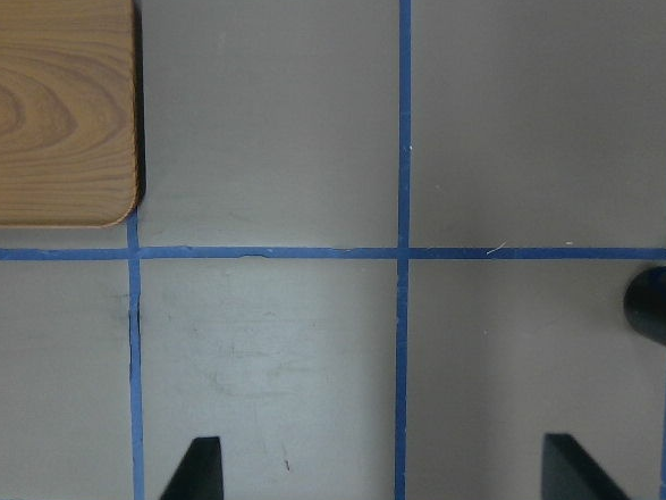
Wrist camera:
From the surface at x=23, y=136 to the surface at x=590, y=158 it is 49.8 centimeters.
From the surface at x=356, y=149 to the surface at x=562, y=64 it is 19.0 centimeters.
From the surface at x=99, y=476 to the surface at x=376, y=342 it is 28.6 centimeters.
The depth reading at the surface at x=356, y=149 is 46.0 centimeters.
